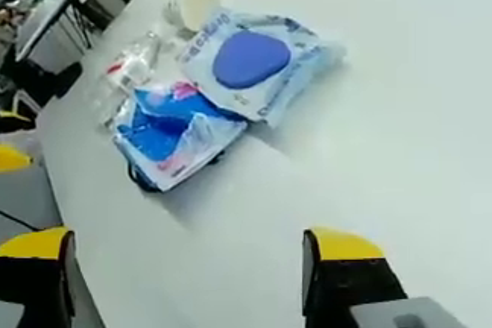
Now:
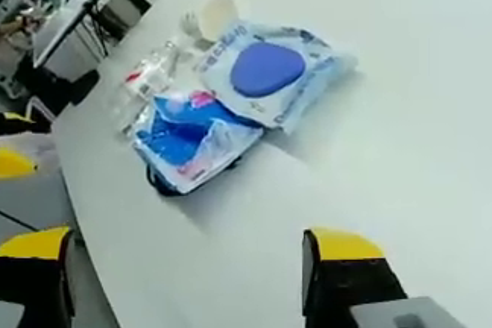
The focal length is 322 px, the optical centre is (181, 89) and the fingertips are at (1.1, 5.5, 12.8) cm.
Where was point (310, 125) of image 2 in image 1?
[295, 117]
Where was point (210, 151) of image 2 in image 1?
[190, 145]
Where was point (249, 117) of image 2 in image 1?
[232, 110]
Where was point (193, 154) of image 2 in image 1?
[173, 148]
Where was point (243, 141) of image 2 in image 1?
[226, 135]
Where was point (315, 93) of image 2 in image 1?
[301, 84]
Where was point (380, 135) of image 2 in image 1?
[369, 127]
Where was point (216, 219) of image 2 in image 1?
[200, 215]
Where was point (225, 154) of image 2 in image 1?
[207, 148]
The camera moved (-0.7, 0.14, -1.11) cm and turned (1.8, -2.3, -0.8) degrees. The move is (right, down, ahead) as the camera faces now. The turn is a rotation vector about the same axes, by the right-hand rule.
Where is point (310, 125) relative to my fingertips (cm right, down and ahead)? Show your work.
Same point in image 1: (295, 117)
Lens distortion: small
With the camera's turn undone = (295, 117) rotated by (-1.8, 2.3, 0.8) degrees = (310, 129)
Disparity in y = 129 - 125 = 4 px, too small to triangulate
Depth: about 28.0 cm
Right of the camera: about 12.0 cm
Down from the camera: about 3.3 cm
From the fingertips = (right, down, depth) - fingertips = (12.0, 3.3, 28.0) - (1.1, 5.5, 12.8) = (10.9, -2.2, 15.2) cm
Would the fingertips close on that exact spot? no
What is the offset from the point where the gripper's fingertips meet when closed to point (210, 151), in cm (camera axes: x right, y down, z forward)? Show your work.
Same point in image 1: (190, 145)
Lens distortion: small
With the camera's turn undone = (190, 145) rotated by (-1.8, 2.3, 0.8) degrees = (202, 156)
Disparity in x = 202 - 210 = -8 px, too small to triangulate
Depth: about 27.6 cm
Right of the camera = (x - centre x) * depth / focal length = (210 - 181) * 27.6 / 322 = 2.5 cm
Down from the camera = (y - centre y) * depth / focal length = (151 - 89) * 27.6 / 322 = 5.3 cm
From the fingertips = (right, down, depth) - fingertips = (2.5, 5.3, 27.6) - (1.1, 5.5, 12.8) = (1.4, -0.2, 14.8) cm
Would the fingertips close on that exact spot? no
